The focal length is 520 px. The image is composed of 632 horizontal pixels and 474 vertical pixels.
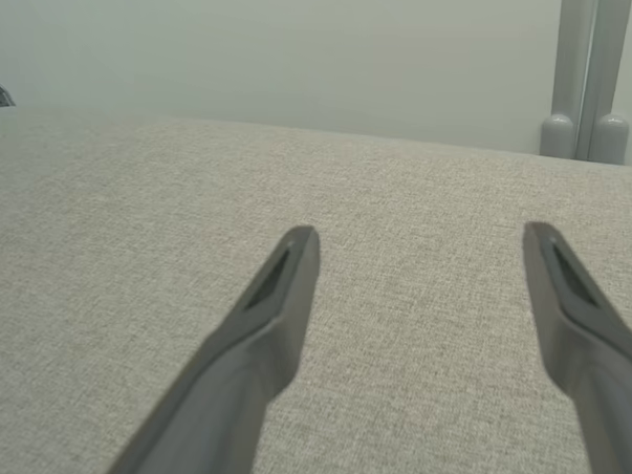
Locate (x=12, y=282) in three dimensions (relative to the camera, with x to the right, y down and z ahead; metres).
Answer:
(-0.146, 0.021, 0.278)

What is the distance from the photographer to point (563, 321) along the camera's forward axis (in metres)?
0.081

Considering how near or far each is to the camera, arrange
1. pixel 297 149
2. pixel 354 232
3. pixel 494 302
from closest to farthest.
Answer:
pixel 494 302
pixel 354 232
pixel 297 149

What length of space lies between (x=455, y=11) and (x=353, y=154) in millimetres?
282

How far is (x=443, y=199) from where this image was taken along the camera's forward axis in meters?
0.274

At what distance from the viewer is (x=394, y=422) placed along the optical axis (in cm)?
17.8

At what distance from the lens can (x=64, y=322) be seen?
0.810ft

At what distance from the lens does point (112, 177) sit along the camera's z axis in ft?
1.139

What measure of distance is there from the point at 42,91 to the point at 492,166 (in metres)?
0.798

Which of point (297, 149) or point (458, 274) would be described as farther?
point (297, 149)

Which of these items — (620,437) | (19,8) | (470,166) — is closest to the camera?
(620,437)

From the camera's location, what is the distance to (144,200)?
319 mm

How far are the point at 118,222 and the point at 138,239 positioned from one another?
23 millimetres

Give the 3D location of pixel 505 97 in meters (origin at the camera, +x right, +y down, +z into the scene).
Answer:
(0.208, -0.154, 0.537)

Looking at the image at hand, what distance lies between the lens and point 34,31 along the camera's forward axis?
79.3cm

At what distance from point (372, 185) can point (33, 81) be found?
759mm

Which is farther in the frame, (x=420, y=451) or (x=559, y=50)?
(x=559, y=50)

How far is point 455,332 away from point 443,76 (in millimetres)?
427

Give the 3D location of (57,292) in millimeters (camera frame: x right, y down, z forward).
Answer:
(-120, 25, 266)

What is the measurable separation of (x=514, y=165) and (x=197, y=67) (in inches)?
20.69

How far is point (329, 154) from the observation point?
0.338m

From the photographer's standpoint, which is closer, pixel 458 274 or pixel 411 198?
pixel 458 274

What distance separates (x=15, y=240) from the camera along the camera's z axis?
1.007 feet
